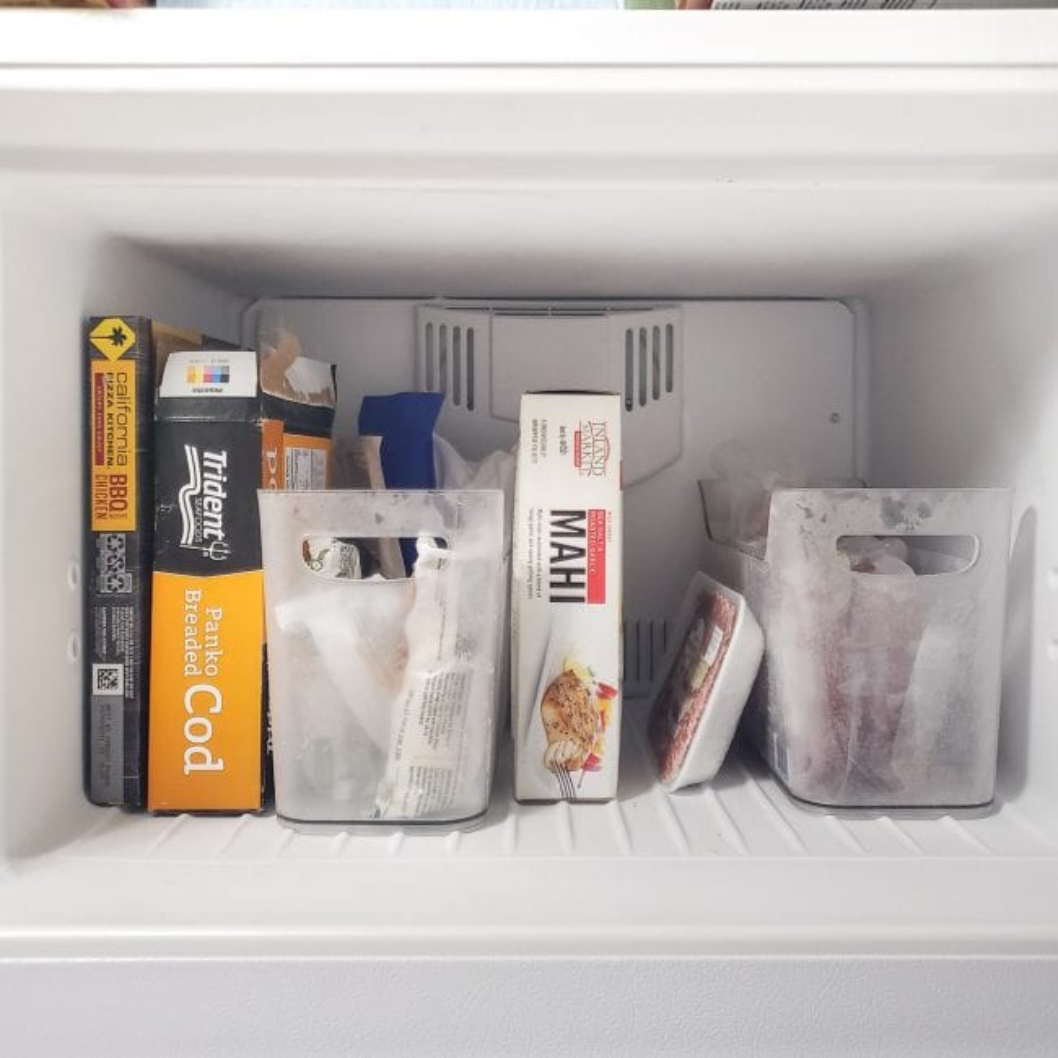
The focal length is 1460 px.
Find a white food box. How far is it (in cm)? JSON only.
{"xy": [567, 598], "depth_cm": 78.3}
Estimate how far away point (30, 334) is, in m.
0.717
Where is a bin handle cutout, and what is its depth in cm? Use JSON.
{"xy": [357, 555], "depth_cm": 77.2}
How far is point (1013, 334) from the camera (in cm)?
81.0
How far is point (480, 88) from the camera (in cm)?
64.1
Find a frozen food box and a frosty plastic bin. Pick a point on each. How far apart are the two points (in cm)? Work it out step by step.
Frozen food box: at (122, 541), depth ≈ 77.3 cm
Frosty plastic bin: at (383, 656), depth ≈ 75.4 cm
Offset in the image plane ≈ 15.2 cm
Depth offset = 77.3 − 75.4 = 1.9 cm
Distance = √(offset in the image plane² + depth offset²) = √(15.2² + 1.9²) = 15.3 cm
